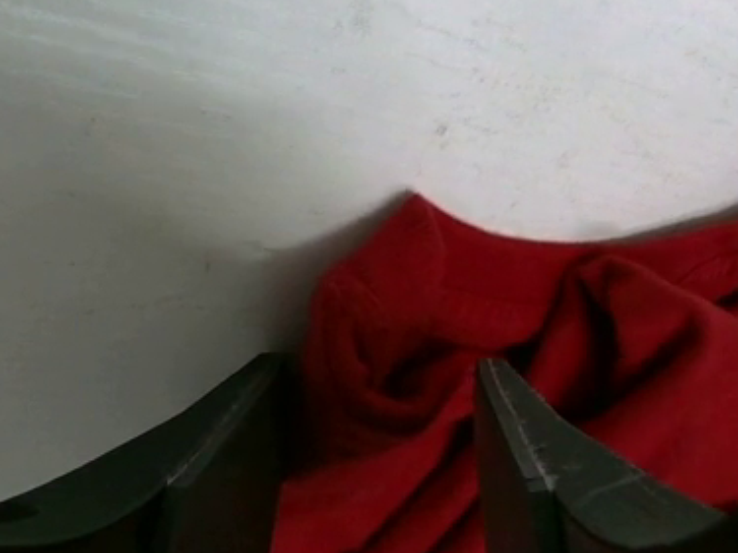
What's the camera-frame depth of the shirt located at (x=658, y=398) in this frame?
18.7 cm

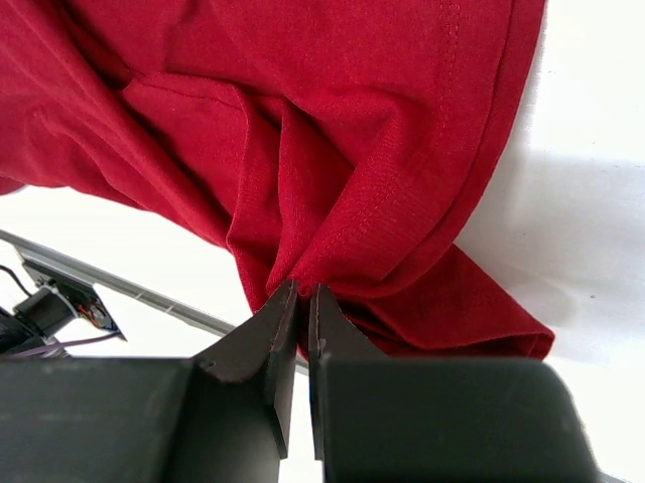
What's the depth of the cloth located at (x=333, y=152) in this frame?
18.3 cm

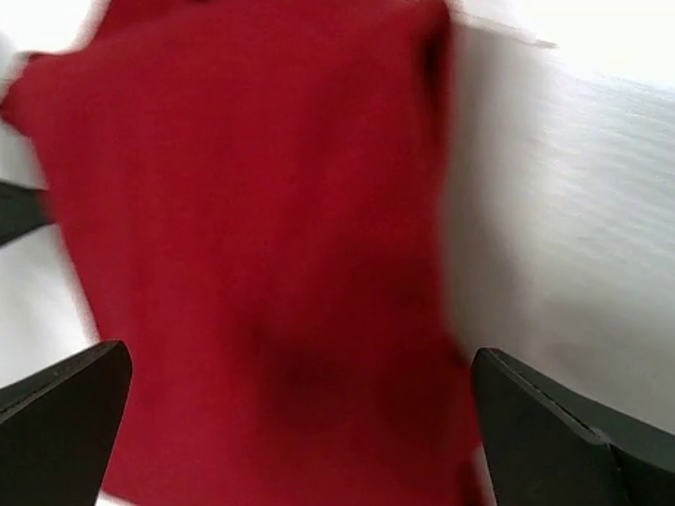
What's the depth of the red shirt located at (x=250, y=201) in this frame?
17.8 cm

